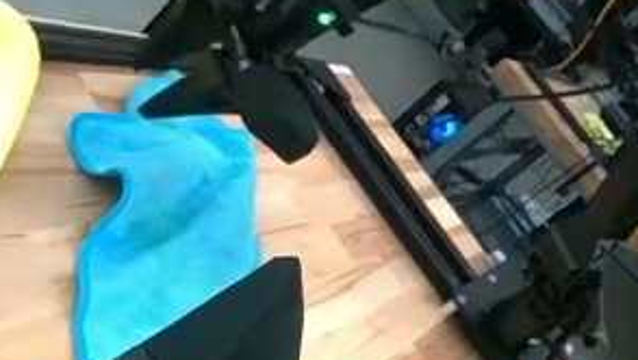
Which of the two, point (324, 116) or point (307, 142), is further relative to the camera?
point (324, 116)

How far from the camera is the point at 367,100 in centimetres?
95.0

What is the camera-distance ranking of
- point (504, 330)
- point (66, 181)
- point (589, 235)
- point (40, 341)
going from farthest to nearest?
1. point (504, 330)
2. point (589, 235)
3. point (66, 181)
4. point (40, 341)

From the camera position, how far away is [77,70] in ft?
1.82

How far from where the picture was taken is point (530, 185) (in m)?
2.72

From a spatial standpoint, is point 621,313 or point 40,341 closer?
point 621,313

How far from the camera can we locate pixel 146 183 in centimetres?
47.0

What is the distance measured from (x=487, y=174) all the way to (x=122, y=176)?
96.86 inches

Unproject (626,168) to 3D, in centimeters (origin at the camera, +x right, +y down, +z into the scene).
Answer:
(26.8, -1.0, 58.9)

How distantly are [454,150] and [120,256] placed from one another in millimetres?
2229

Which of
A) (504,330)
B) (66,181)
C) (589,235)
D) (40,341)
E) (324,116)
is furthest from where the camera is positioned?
(324,116)

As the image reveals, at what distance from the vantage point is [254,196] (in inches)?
24.47

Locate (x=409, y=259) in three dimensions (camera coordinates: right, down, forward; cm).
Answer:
(9.8, 8.4, 75.0)

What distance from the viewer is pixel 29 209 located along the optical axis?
1.430 ft

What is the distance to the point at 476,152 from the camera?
262.0 centimetres

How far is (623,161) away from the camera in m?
0.59

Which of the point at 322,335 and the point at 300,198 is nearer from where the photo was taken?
the point at 322,335

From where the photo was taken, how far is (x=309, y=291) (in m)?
0.58

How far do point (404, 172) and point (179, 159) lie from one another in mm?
433

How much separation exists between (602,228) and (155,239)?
393mm

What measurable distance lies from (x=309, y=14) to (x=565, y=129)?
1.84 m

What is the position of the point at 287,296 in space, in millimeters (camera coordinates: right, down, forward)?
(-4, 15, 92)

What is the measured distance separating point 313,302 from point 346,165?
0.24 metres
